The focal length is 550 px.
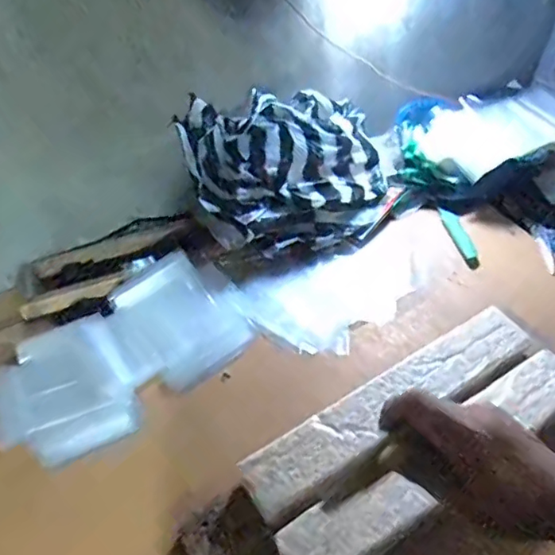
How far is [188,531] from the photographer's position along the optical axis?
56.9cm

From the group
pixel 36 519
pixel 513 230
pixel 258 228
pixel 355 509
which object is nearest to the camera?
pixel 355 509

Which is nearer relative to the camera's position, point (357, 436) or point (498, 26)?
point (357, 436)

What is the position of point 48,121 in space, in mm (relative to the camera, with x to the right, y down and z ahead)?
(-300, -204, 720)

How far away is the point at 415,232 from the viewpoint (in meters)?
0.877

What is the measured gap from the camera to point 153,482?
65.3 cm

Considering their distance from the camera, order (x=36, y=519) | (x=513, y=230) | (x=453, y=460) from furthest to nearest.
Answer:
(x=513, y=230) → (x=36, y=519) → (x=453, y=460)

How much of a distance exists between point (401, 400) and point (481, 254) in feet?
1.639

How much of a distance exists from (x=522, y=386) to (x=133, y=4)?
649 mm

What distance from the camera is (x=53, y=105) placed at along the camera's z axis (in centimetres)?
71.3

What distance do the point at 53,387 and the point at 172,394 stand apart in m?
0.145

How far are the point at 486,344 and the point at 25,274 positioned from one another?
0.653 metres

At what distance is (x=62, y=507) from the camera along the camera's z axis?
1.996 ft

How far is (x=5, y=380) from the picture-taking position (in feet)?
2.207

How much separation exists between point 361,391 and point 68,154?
0.503m

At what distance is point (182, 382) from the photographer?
2.350ft

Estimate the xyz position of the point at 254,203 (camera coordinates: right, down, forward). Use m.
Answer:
(-0.033, -0.109, 0.813)

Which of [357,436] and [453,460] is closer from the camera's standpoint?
[453,460]

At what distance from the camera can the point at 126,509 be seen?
630 millimetres

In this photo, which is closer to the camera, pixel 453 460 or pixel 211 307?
pixel 453 460

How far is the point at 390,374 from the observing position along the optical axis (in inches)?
24.65

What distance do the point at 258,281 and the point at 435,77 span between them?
59.3cm

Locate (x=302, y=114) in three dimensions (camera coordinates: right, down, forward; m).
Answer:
(0.038, -0.245, 0.830)
